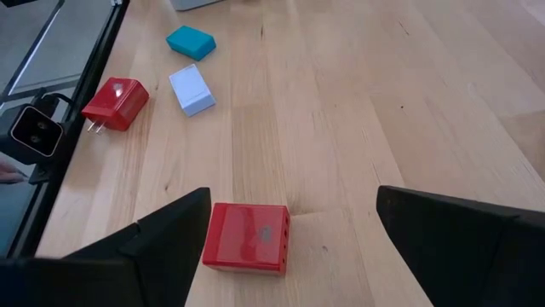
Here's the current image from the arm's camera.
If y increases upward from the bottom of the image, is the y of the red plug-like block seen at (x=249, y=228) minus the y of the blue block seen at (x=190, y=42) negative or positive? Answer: Negative
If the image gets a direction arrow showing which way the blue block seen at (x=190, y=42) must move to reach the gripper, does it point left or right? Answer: Right
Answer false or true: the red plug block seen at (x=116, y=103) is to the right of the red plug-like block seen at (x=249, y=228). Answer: False
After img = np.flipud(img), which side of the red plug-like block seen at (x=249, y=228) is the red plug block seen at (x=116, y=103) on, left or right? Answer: Left
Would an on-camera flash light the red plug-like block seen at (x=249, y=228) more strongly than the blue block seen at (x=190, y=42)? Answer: Yes
